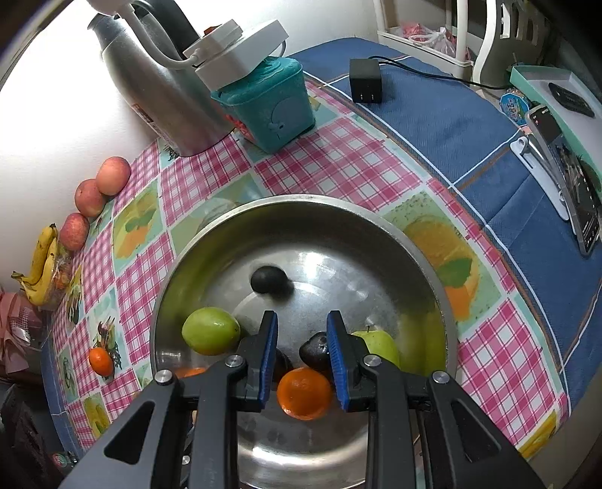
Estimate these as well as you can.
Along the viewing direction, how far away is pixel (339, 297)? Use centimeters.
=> Estimated at 16.7 cm.
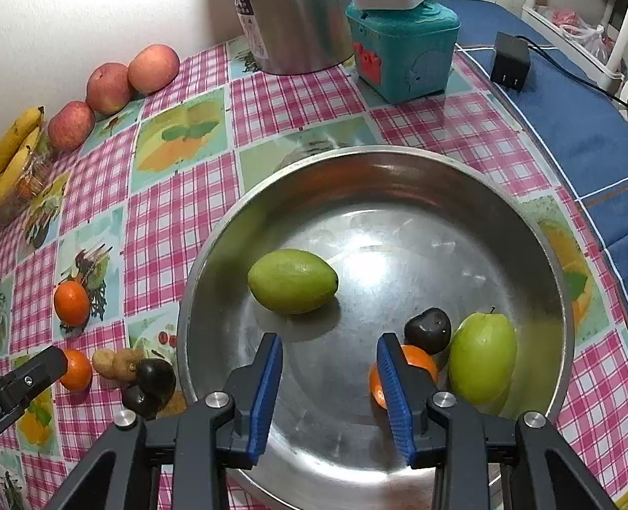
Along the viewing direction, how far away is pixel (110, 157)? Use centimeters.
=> Estimated at 30.2 cm.
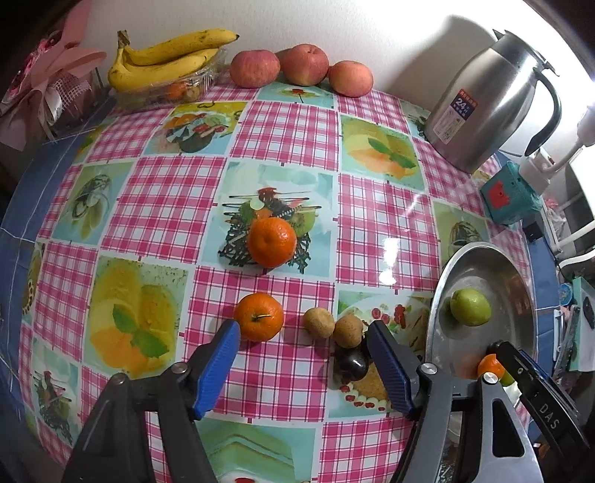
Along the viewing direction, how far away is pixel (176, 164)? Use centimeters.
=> Estimated at 21.3 cm.
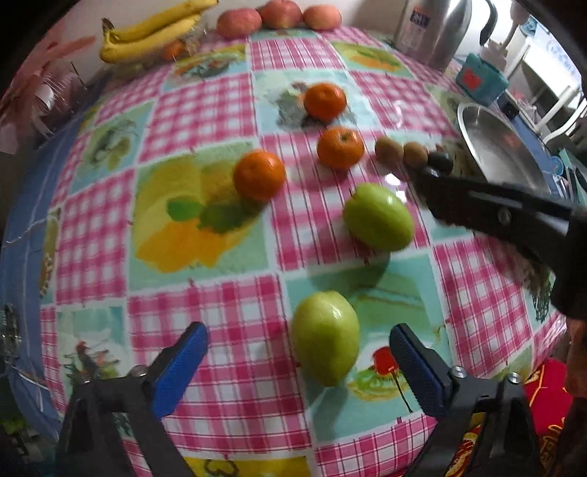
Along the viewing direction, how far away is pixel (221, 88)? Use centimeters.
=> Estimated at 19.3 cm.
